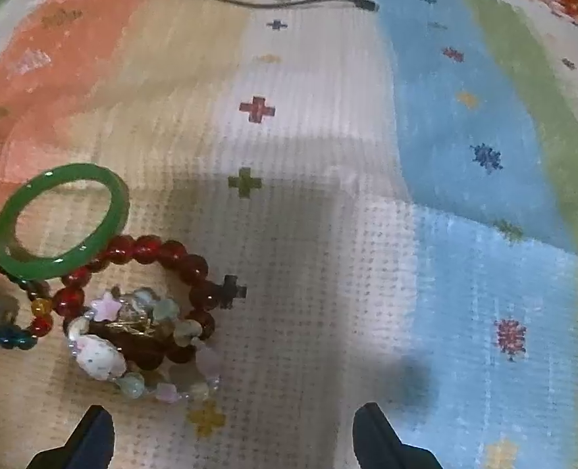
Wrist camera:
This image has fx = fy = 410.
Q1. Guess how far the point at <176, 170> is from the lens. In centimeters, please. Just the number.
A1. 20.1

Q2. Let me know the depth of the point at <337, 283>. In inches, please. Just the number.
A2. 6.9

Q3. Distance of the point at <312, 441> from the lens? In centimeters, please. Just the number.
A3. 14.2

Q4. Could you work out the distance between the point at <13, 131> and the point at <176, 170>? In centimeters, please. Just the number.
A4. 12.1

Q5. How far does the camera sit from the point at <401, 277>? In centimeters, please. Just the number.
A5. 18.0

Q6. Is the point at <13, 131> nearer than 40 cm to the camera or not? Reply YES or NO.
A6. YES

